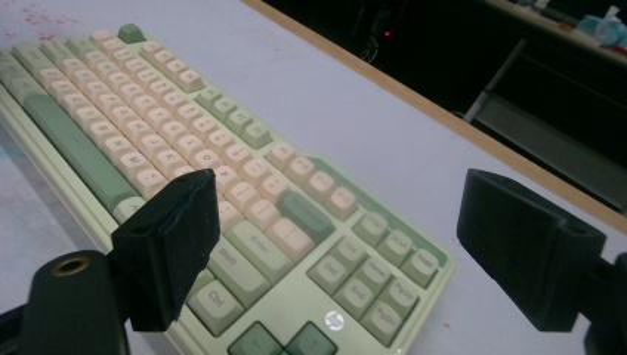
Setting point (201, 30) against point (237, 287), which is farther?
point (201, 30)

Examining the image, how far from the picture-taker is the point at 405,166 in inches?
13.12

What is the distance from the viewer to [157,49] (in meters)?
0.292

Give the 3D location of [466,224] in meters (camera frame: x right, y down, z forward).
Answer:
(0.044, 0.014, 0.093)

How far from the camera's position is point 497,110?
149.5cm

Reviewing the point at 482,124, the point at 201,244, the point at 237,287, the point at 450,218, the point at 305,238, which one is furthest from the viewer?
the point at 482,124

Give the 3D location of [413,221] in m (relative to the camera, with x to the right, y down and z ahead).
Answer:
(0.087, 0.038, 0.278)

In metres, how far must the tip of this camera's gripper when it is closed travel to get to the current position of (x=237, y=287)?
0.085

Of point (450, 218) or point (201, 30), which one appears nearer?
point (450, 218)

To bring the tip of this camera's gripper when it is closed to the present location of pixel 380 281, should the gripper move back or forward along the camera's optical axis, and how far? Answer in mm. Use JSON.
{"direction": "forward", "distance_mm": 70}

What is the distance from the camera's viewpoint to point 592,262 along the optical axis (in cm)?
6.5

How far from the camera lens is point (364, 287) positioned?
179mm

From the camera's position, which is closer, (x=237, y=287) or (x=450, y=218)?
(x=237, y=287)

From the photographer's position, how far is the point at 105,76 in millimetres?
257

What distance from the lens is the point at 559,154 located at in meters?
1.422

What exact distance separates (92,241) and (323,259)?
13.7 centimetres

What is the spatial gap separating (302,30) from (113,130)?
0.435 m

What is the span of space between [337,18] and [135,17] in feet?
4.791

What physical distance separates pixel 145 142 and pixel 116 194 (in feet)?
0.151

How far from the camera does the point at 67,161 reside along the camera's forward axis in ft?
0.661

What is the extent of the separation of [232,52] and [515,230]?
40.7cm

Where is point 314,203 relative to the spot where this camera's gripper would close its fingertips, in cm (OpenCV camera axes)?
(-0.8, 1.1, 10.5)

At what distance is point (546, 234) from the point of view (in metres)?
0.068

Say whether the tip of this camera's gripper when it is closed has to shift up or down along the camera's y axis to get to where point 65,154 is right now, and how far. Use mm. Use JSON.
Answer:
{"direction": "up", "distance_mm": 21}

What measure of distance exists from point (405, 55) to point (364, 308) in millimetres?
1873

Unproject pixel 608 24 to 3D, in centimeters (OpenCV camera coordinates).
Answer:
(86.6, -44.8, 93.9)

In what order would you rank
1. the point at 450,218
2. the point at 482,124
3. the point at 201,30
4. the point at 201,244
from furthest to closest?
1. the point at 482,124
2. the point at 201,30
3. the point at 450,218
4. the point at 201,244
